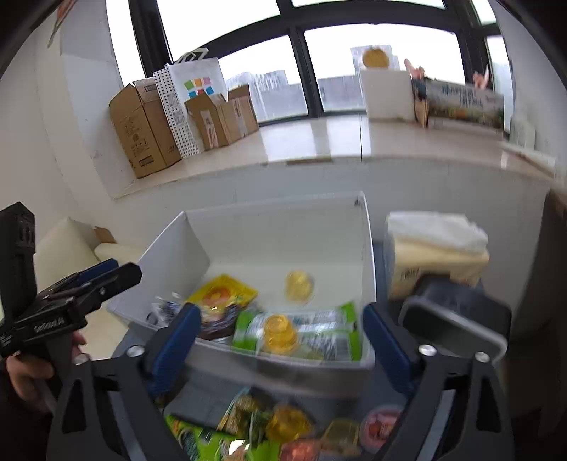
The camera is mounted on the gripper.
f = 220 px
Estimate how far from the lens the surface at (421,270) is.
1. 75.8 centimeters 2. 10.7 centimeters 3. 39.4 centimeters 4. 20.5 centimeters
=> 4
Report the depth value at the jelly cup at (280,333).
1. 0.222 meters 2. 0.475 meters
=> 1
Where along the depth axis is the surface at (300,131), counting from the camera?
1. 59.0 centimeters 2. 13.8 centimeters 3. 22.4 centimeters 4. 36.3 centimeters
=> 1
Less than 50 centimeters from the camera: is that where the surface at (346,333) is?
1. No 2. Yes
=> 2
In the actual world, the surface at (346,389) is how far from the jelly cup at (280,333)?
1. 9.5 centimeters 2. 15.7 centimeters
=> 1
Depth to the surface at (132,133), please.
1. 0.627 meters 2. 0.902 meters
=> 1
